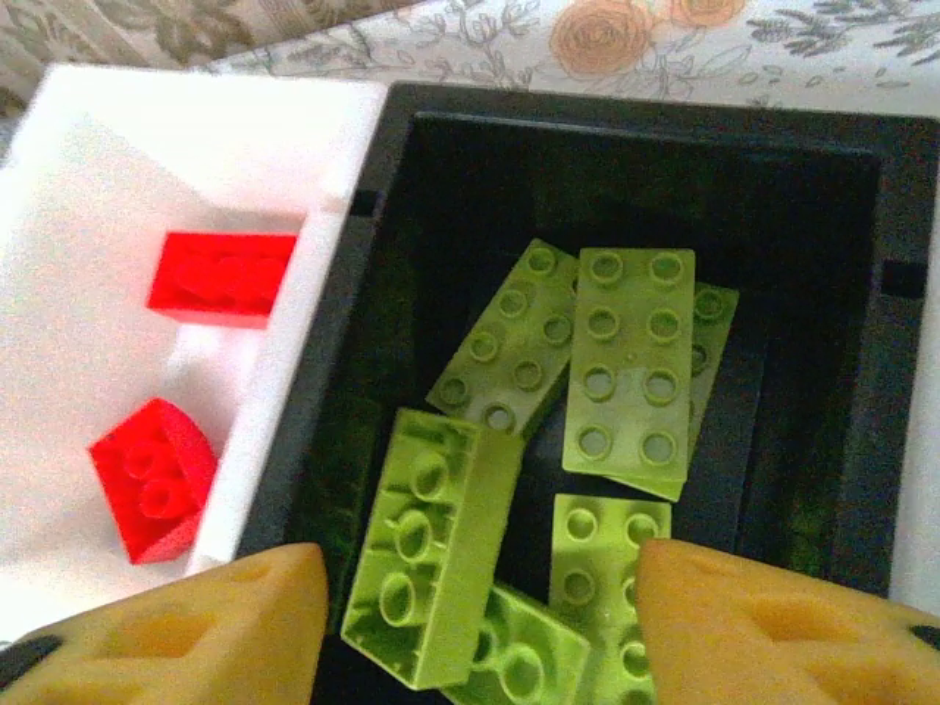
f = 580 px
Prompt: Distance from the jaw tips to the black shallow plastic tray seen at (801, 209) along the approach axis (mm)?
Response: 59 mm

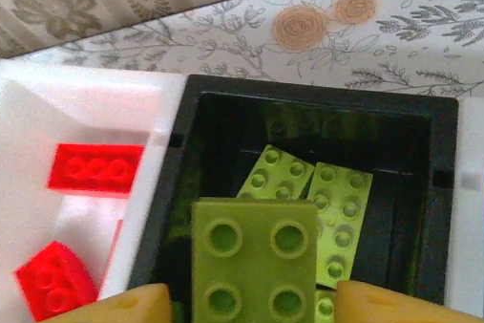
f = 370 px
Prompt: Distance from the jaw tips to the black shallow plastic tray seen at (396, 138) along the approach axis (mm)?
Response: 86 mm

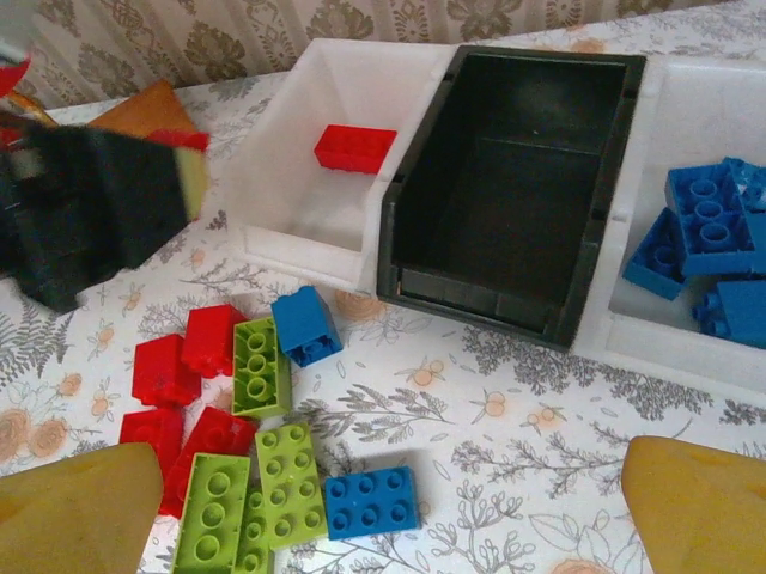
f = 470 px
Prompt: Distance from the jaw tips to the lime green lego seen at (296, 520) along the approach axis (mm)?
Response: 105 mm

